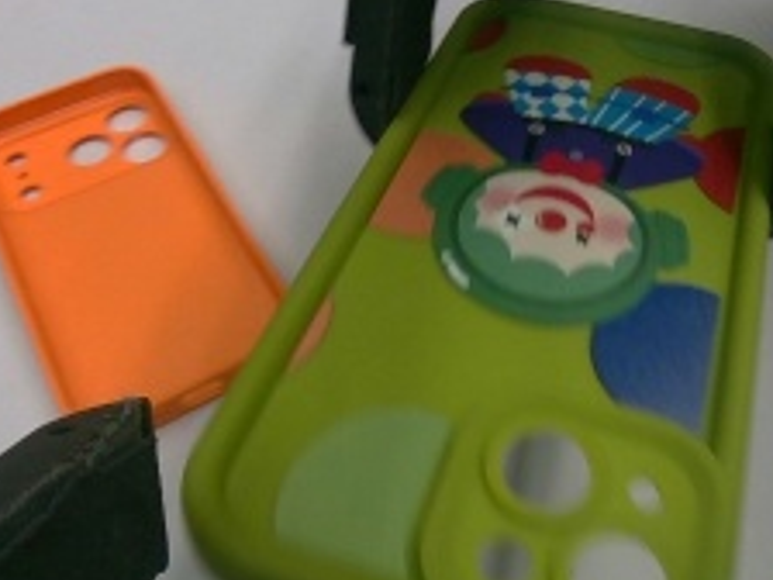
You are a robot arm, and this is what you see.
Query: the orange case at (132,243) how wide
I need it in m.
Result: Close to 0.075 m.
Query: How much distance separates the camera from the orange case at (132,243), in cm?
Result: Approximately 25.8 cm.
